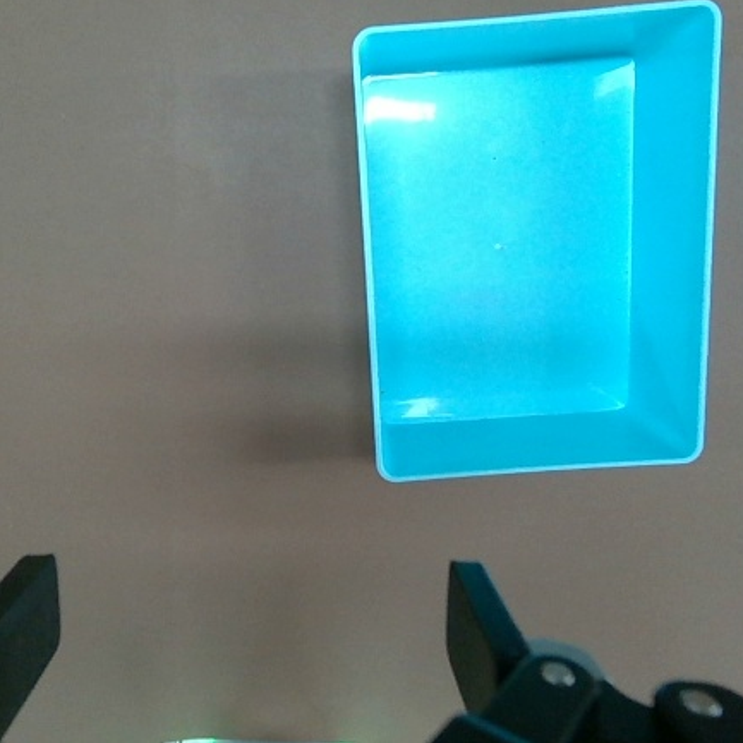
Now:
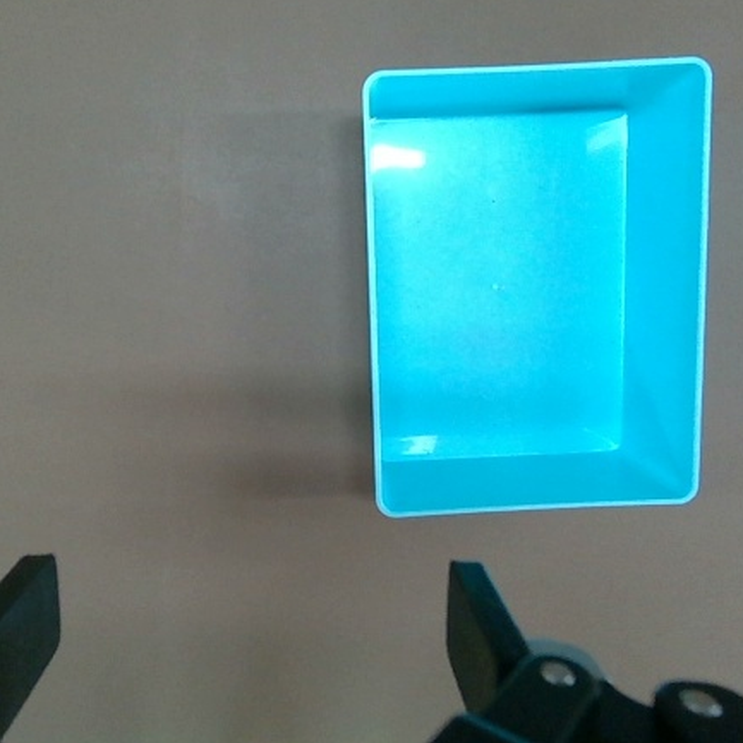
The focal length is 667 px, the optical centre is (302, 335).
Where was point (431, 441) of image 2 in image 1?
[432, 404]
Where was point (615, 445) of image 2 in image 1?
[621, 404]
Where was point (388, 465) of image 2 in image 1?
[389, 429]
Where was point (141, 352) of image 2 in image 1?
[142, 322]
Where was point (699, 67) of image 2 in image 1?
[707, 10]
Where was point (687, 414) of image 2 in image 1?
[692, 373]
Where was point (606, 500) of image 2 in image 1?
[609, 460]
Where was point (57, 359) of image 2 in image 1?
[59, 331]
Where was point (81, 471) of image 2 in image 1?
[89, 440]
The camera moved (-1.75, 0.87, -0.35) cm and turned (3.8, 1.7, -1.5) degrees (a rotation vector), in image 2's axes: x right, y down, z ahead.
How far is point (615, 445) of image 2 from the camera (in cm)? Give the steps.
Same point in image 1: (621, 404)
Lens distortion: small
With the camera's turn undone = (621, 404) rotated by (-3.8, -1.7, 1.5) degrees = (597, 456)
Disparity in x = 597 - 615 = -18 px
Pixels from centre = 597 - 302 = 295 px
Depth = (focal length * move right - pixels from centre * move ahead) / disparity = (667 * (-1.75) - 295 * (-0.35)) / (-18) = (-1167.25 - (-103.25)) / (-18) = -1064 / (-18) = 59.1 cm
